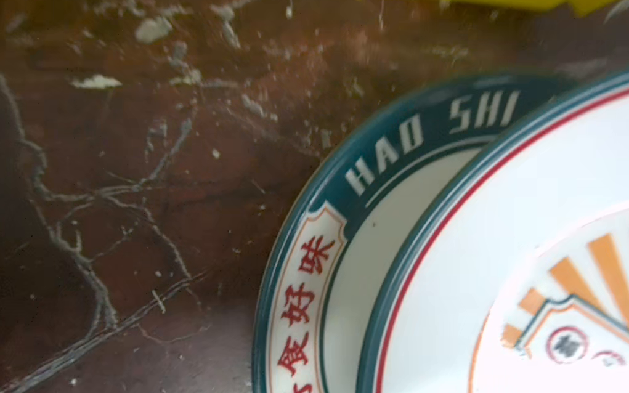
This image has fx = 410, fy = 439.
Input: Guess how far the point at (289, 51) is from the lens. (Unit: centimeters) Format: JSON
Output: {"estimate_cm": 17.3}
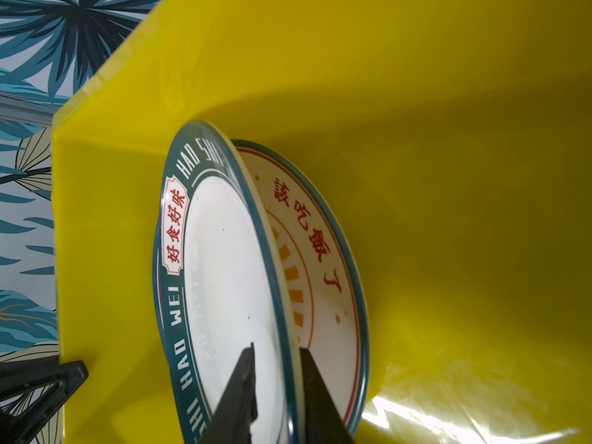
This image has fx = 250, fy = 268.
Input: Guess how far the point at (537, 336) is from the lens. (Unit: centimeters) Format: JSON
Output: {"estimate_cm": 10.0}
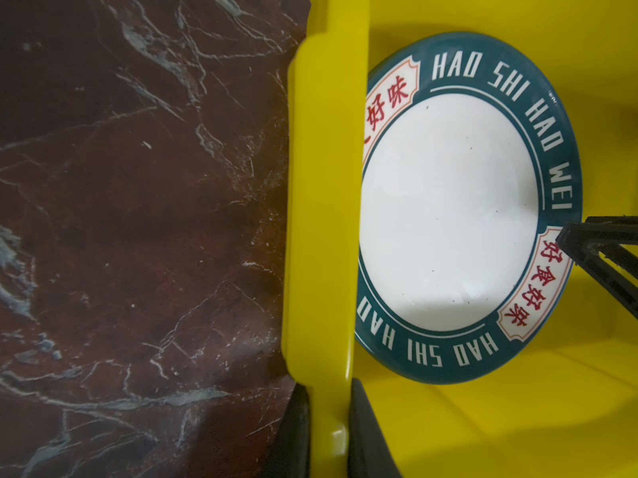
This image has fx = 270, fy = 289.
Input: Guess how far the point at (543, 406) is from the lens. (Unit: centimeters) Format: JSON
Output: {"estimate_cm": 16.6}
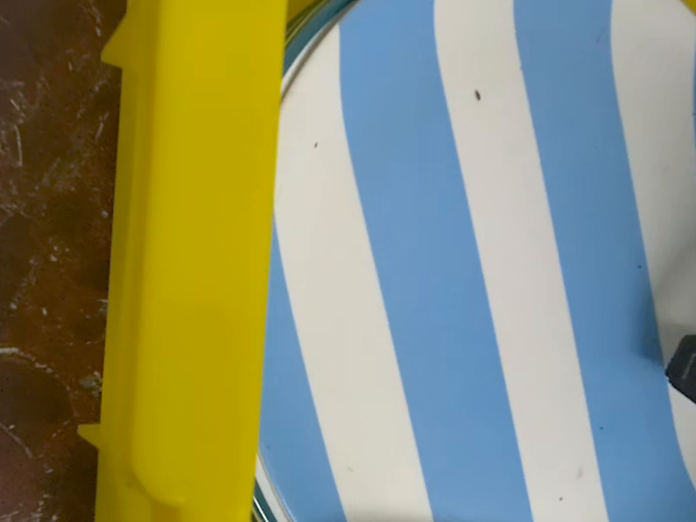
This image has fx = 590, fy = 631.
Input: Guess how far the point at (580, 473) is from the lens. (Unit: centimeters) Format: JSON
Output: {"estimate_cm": 20.9}
